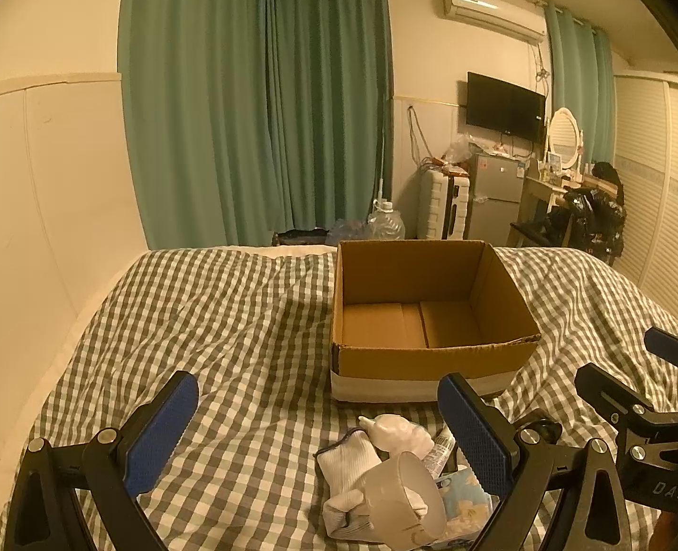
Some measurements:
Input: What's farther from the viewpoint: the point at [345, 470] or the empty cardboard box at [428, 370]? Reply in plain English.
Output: Between the point at [345, 470] and the empty cardboard box at [428, 370], the one lying at greater depth is the empty cardboard box.
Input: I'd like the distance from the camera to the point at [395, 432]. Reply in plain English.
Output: The z-distance from the camera to the point at [395, 432] is 22.4 cm.
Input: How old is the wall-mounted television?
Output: Can't tell from the photo.
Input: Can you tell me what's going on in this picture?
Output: Dark gripper jaws with blue pads reach over a bed with a checked cover, where an open cardboard box sits behind a small pile of items, with green curtains and furniture in the background.
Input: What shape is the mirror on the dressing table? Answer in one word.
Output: Oval
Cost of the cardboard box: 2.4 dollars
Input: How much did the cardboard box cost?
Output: 2.4 dollars
